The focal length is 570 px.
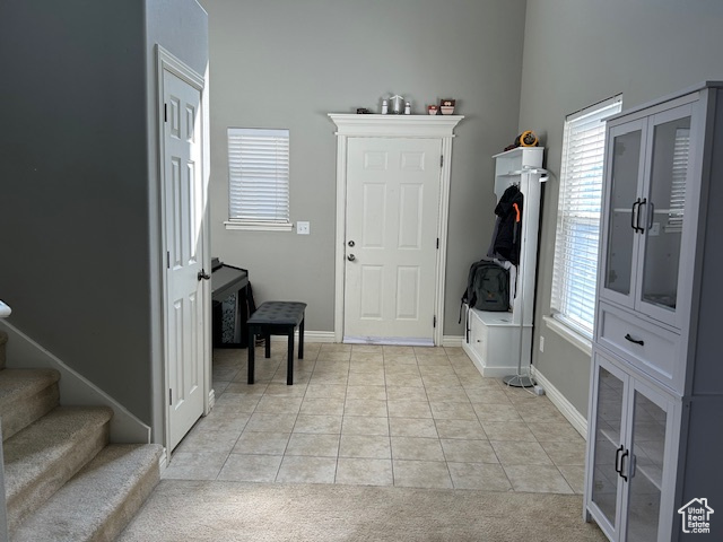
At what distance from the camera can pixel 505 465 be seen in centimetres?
309

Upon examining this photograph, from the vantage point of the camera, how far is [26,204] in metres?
2.69

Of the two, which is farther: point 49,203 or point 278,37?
point 278,37

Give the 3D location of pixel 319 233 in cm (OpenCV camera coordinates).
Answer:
(-41, -37, 554)

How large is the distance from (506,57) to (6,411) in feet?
15.6

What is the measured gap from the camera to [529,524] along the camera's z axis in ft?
8.25

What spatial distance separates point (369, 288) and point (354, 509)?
3148 millimetres

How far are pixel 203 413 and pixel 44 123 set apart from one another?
1.96 m

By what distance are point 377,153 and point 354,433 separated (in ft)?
9.36

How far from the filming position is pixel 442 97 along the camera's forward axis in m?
5.35

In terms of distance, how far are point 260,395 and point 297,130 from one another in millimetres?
2561

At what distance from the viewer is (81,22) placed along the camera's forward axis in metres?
2.61

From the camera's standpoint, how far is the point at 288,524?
8.07 feet

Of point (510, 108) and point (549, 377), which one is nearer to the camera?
point (549, 377)

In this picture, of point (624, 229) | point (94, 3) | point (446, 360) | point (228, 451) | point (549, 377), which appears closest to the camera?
point (624, 229)

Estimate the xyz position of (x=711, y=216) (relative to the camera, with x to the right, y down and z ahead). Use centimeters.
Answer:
(104, -16, 171)

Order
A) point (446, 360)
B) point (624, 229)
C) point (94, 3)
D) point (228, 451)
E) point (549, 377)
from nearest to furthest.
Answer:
1. point (624, 229)
2. point (94, 3)
3. point (228, 451)
4. point (549, 377)
5. point (446, 360)

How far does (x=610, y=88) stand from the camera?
3307 millimetres

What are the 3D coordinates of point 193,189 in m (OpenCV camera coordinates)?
(-0.99, -0.49, 3.40)

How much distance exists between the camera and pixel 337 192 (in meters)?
5.48

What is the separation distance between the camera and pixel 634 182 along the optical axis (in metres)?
2.13

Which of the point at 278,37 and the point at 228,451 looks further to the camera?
the point at 278,37

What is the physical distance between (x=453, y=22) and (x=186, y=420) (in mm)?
4125
